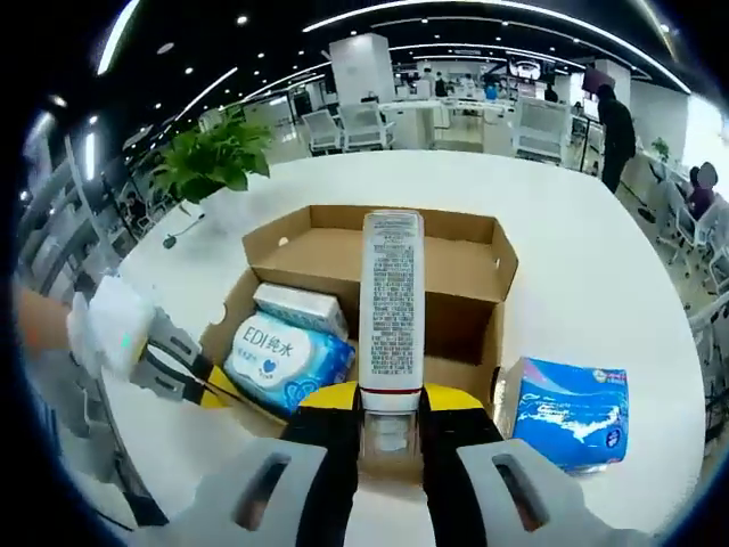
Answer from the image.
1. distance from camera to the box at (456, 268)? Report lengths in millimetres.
About 247mm.
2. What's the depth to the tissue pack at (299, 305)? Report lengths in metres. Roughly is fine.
It's 0.25m away.
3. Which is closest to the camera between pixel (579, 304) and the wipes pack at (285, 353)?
Pretty sure it's the wipes pack at (285, 353).
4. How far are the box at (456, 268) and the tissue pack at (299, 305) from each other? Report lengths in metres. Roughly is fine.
I'd say 0.17m.
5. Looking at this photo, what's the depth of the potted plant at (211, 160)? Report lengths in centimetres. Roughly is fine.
I'd say 43cm.
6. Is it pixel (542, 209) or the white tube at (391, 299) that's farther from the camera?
Pixel (542, 209) is the farther one.
